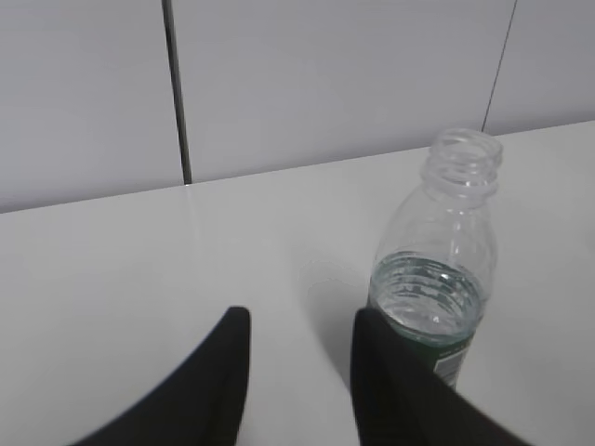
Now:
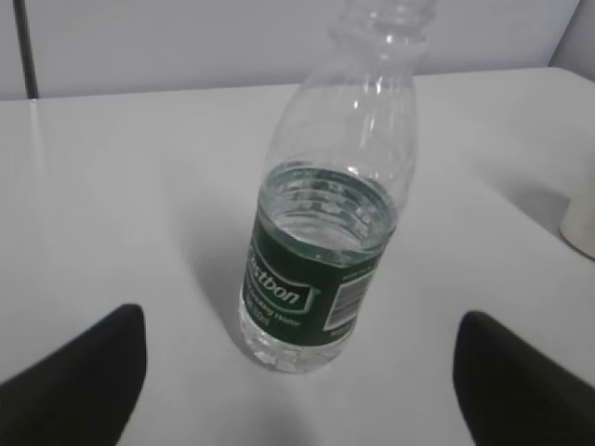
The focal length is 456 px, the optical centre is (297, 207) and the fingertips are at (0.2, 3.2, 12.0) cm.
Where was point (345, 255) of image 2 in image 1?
[440, 338]
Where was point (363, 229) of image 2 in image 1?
[457, 309]
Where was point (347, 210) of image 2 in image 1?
[443, 293]
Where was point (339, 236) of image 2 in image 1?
[437, 316]
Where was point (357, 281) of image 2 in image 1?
[452, 356]
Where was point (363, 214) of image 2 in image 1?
[458, 297]
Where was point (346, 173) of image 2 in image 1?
[441, 261]
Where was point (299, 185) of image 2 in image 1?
[401, 272]
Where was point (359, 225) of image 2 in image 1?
[454, 306]
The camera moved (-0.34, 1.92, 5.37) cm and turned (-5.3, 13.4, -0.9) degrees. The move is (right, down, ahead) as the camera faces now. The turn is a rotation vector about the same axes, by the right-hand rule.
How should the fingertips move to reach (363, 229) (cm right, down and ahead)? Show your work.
Match in image 1: (457, 309)
Lens distortion: small
Without the rotation = (457, 309) rotated by (5.3, -13.4, 0.9) degrees = (342, 263)
Disparity in y = 263 − 229 = 34 px
Pixels from centre = 263 − 207 = 56 px
Depth = (focal length × move down − pixels from centre × move ahead) ÷ disparity = (456 × 1.92 − 56 × 5.37) ÷ 34 = (875.52 − 300.72) ÷ 34 = 574.8 ÷ 34 = 16.9 cm
Right of the camera = (x − centre x) × depth ÷ focal length = (363 − 297) × 16.9 ÷ 456 = 2.4 cm
Down from the camera = (y − centre y) × depth ÷ focal length = (229 − 207) × 16.9 ÷ 456 = 0.8 cm
From the fingertips = (right, down, depth) − fingertips = (2.4, 0.8, 16.9) − (0.2, 3.2, 12.0) = (2.2, -2.4, 4.9) cm
Would the fingertips close on that exact spot? no
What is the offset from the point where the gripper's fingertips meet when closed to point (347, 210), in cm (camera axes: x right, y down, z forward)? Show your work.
Match in image 1: (443, 293)
Lens distortion: small
Without the rotation = (443, 293) rotated by (5.3, -13.4, 0.9) degrees = (330, 248)
Disparity in y = 248 − 210 = 38 px
Pixels from centre = 248 − 207 = 41 px
Depth = (focal length × move down − pixels from centre × move ahead) ÷ disparity = (456 × 1.92 − 41 × 5.37) ÷ 38 = (875.52 − 220.17) ÷ 38 = 655.35 ÷ 38 = 17.2 cm
Right of the camera = (x − centre x) × depth ÷ focal length = (347 − 297) × 17.2 ÷ 456 = 1.9 cm
Down from the camera = (y − centre y) × depth ÷ focal length = (210 − 207) × 17.2 ÷ 456 = 0.1 cm
From the fingertips = (right, down, depth) − fingertips = (1.9, 0.1, 17.2) − (0.2, 3.2, 12.0) = (1.7, -3.1, 5.2) cm
Would the fingertips close on that exact spot? no
